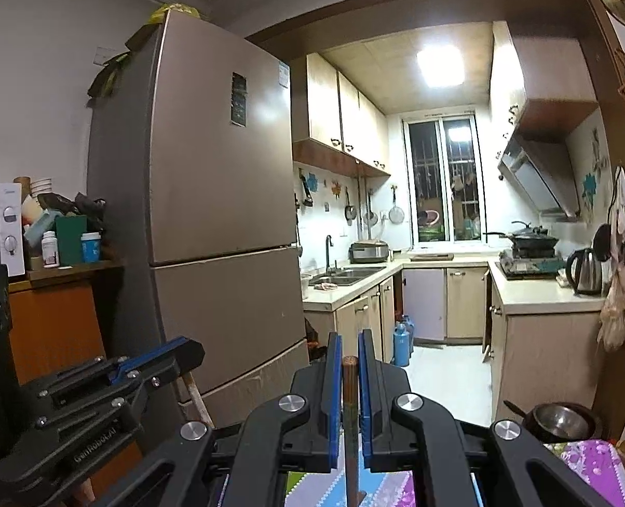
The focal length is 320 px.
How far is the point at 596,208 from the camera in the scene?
1.128 m

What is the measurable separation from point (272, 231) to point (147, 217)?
0.433 meters

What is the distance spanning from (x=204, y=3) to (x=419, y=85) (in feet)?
6.156

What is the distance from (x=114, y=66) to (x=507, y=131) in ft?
6.970

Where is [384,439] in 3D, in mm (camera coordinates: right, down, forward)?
(17, 47, 69)

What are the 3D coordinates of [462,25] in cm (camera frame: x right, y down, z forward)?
(85.9, -139.1, 140.7)

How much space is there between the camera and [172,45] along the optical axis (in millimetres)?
656

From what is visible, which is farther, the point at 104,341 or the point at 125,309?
the point at 104,341

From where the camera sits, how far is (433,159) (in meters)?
3.090

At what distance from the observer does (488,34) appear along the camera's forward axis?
1445 mm

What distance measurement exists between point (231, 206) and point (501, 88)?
185.2 cm

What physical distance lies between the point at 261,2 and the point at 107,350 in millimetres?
1732

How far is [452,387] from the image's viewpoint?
1.941m

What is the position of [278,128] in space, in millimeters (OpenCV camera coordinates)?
(-124, -430, 1043)

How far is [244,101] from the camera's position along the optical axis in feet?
2.927

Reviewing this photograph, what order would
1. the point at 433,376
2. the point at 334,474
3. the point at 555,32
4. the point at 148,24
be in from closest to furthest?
the point at 334,474 < the point at 148,24 < the point at 555,32 < the point at 433,376

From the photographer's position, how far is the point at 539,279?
1469 millimetres

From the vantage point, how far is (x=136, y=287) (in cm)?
75.5

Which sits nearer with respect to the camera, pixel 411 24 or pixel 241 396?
pixel 241 396

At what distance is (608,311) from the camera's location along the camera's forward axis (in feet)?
2.628

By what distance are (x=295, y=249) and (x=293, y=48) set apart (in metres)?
1.051

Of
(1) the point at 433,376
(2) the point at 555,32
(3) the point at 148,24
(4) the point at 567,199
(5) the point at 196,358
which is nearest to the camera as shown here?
(5) the point at 196,358

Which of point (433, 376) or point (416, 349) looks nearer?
point (433, 376)
